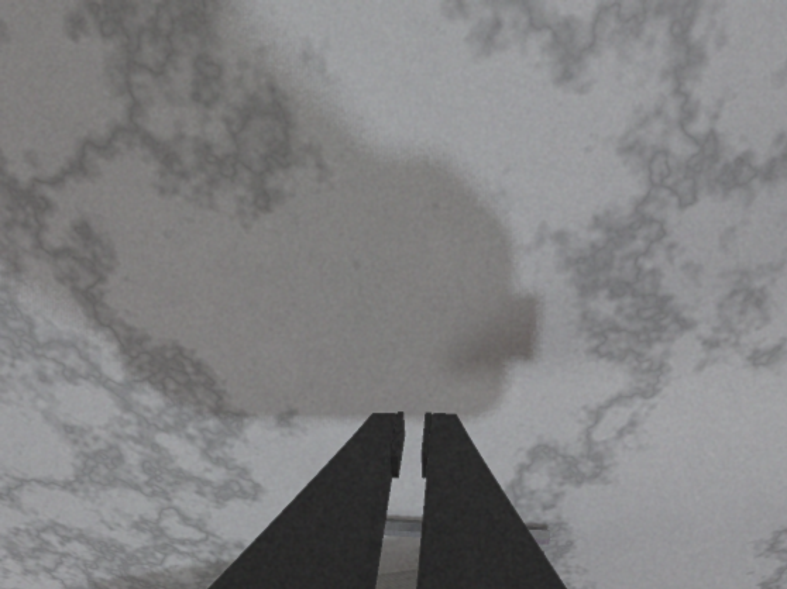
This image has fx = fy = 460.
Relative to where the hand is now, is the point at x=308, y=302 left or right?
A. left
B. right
A
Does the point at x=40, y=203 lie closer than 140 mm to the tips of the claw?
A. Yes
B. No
A
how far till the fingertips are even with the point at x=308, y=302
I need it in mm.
15 mm
